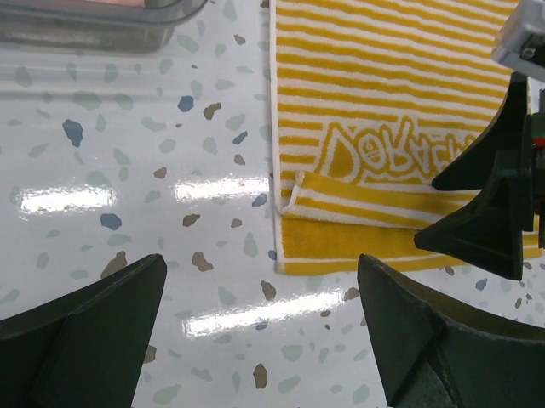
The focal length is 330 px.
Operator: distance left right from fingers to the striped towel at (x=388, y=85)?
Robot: right by 12.7 centimetres
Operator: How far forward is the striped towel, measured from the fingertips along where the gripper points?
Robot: 24.6 centimetres
